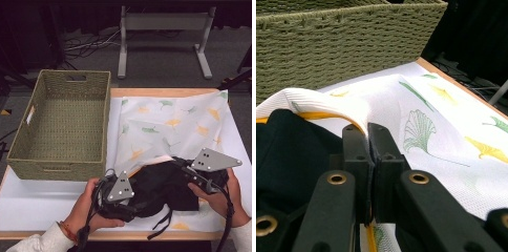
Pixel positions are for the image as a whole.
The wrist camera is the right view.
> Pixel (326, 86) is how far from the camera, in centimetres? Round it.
Roughly 35 centimetres.
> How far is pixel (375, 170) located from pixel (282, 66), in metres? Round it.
Close to 0.23 metres.
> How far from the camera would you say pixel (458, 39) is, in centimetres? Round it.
About 203 centimetres from the camera.
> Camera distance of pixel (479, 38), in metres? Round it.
Around 1.93 metres.
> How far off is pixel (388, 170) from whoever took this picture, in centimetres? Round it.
8 centimetres, roughly.
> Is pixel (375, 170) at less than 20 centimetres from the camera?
yes
